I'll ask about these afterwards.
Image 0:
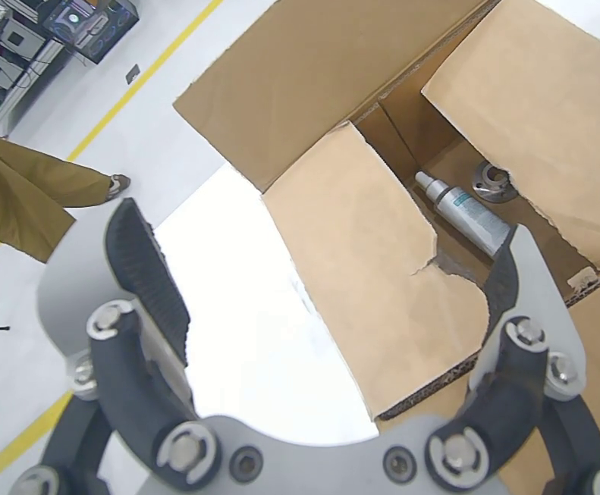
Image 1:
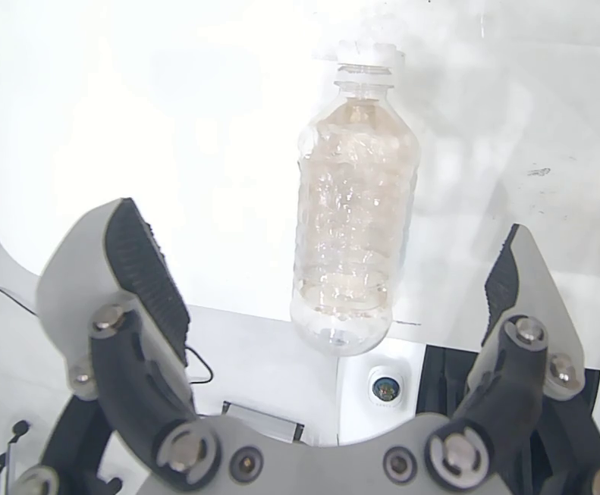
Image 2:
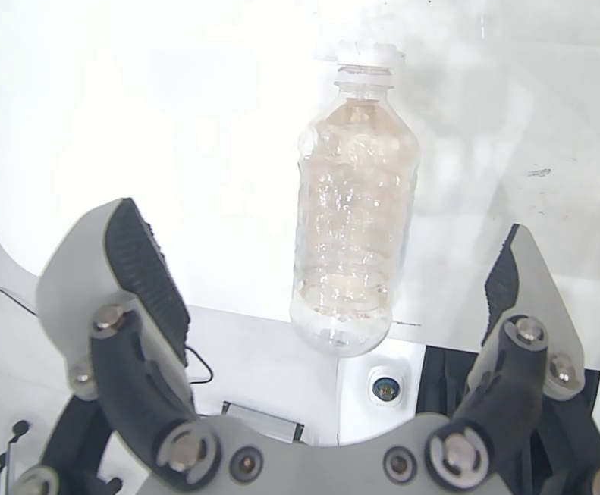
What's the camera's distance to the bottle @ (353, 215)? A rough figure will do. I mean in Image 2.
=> ~0.2 meters
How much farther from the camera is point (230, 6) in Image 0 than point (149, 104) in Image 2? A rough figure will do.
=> 1.7 meters
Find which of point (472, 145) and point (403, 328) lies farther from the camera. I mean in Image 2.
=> point (403, 328)
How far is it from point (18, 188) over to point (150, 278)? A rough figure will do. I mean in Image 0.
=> ~1.7 meters
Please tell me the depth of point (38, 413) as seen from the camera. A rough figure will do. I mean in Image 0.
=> ~1.8 meters
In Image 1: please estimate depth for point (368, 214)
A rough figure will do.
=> ~0.2 meters
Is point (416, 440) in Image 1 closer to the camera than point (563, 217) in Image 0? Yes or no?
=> yes
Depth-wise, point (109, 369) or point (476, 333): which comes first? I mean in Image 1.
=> point (109, 369)
